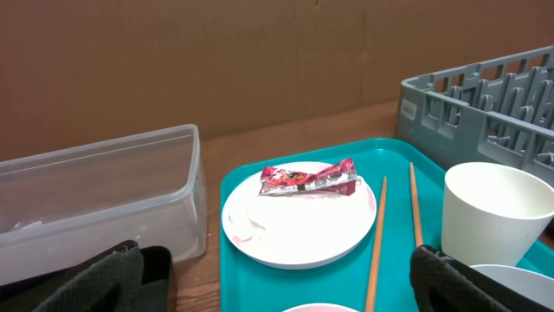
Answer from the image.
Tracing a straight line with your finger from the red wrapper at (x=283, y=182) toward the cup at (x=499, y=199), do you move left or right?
right
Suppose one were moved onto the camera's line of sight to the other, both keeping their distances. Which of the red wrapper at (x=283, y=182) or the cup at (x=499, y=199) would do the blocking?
the cup
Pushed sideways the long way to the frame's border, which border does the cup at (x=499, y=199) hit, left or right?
left
